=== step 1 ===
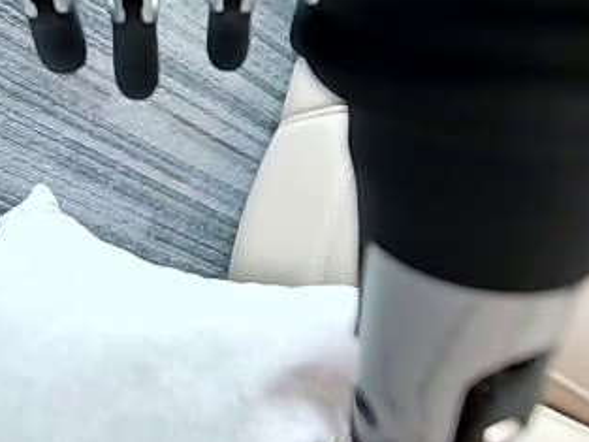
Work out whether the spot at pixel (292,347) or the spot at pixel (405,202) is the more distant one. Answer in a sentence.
Ranking the spot at pixel (292,347) and the spot at pixel (405,202) by depth, the farther comes out as the spot at pixel (292,347).
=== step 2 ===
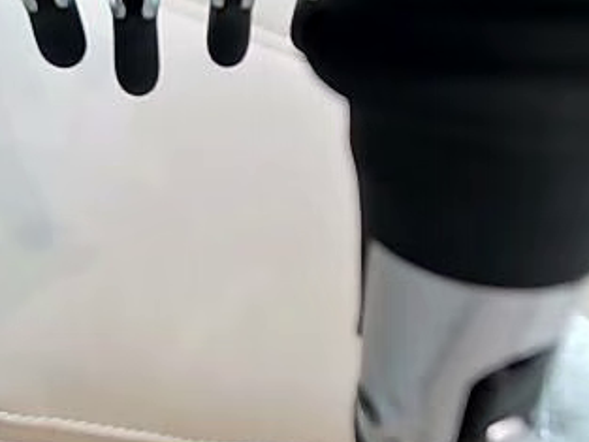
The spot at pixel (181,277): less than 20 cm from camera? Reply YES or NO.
NO
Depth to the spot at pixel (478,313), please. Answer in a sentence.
Looking through the camera, the spot at pixel (478,313) is about 7.0 cm away.
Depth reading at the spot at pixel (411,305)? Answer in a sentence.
The depth of the spot at pixel (411,305) is 7.3 cm.
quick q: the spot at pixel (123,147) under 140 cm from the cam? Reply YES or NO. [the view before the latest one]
YES
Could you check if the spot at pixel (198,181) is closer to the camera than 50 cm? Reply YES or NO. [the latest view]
YES
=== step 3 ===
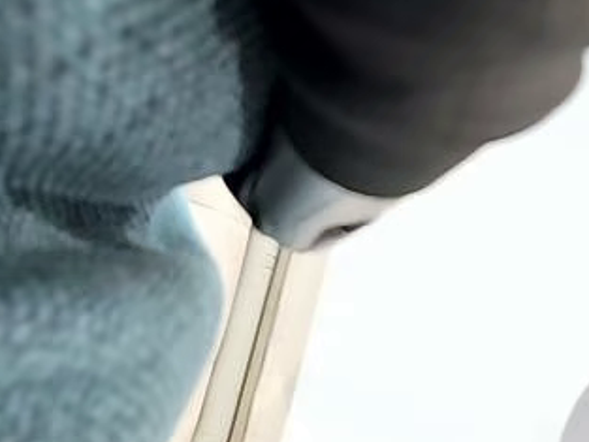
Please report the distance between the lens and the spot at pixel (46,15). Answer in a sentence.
Along the camera's viewing axis, the spot at pixel (46,15) is 5.1 cm out.
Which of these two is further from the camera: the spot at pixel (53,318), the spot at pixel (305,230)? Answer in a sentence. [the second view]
Of the spot at pixel (53,318) and the spot at pixel (305,230), the one with the larger depth is the spot at pixel (305,230).
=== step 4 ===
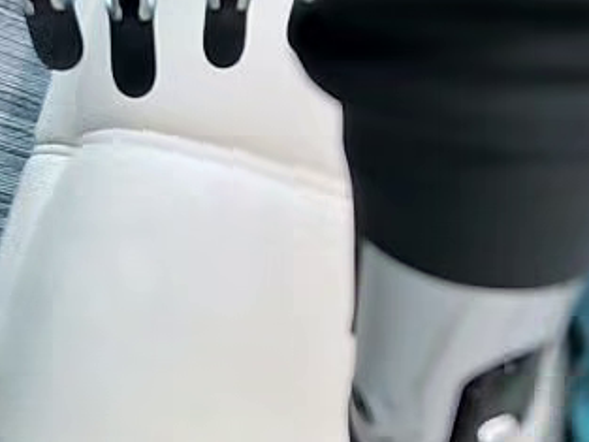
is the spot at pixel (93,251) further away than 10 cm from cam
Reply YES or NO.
YES
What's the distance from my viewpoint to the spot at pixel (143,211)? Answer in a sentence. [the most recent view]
The spot at pixel (143,211) appears at a camera distance of 26.7 cm.
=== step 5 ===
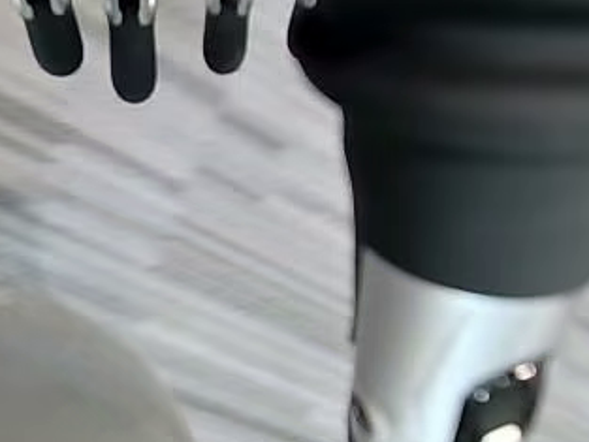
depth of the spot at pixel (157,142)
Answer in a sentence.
In this image, the depth of the spot at pixel (157,142) is roughly 63.1 cm.
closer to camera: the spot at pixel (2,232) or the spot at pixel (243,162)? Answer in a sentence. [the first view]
Of the spot at pixel (2,232) and the spot at pixel (243,162), the one in front from the camera's view is the spot at pixel (2,232).
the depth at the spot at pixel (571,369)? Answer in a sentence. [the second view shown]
The z-distance from the camera to the spot at pixel (571,369) is 33.3 cm.
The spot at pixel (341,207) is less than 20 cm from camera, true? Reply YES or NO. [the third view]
YES
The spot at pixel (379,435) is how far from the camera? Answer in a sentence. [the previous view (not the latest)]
The z-distance from the camera to the spot at pixel (379,435) is 9.0 cm.
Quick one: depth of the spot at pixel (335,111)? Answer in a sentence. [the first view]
Seen from the camera, the spot at pixel (335,111) lies at a depth of 57.8 cm.
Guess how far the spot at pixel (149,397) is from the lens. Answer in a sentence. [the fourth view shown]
The z-distance from the camera to the spot at pixel (149,397) is 25.2 cm.
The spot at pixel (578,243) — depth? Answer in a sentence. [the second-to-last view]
Seen from the camera, the spot at pixel (578,243) lies at a depth of 6.7 cm.
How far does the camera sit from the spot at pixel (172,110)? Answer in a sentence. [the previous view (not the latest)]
The spot at pixel (172,110) appears at a camera distance of 27.6 cm.
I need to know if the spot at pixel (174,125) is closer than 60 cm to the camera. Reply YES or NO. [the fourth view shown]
YES
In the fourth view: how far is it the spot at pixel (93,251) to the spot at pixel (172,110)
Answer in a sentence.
The spot at pixel (172,110) lies at a distance from the spot at pixel (93,251) of about 8.2 cm.
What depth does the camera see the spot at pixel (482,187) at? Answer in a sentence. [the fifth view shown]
The picture puts the spot at pixel (482,187) at a depth of 6.8 cm.
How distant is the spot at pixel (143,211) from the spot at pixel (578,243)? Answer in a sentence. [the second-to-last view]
The straight-line distance between the spot at pixel (578,243) and the spot at pixel (143,211) is 22.5 cm.
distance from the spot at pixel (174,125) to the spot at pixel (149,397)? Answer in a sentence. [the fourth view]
Measured in 3D, the distance from the spot at pixel (174,125) to the spot at pixel (149,397) is 12.8 cm.
